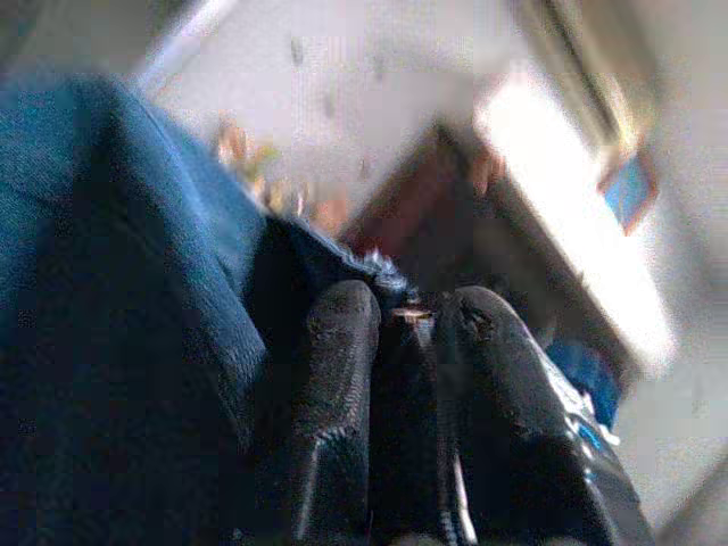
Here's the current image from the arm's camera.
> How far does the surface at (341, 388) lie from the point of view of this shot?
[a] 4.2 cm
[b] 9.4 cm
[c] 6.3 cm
c
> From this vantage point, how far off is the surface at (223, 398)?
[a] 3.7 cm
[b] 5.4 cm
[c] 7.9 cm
c
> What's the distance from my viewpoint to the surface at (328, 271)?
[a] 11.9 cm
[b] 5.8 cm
a
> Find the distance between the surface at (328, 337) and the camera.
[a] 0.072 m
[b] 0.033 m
a
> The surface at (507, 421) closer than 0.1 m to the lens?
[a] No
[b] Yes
b
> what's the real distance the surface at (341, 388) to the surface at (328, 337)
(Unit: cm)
1.1 cm
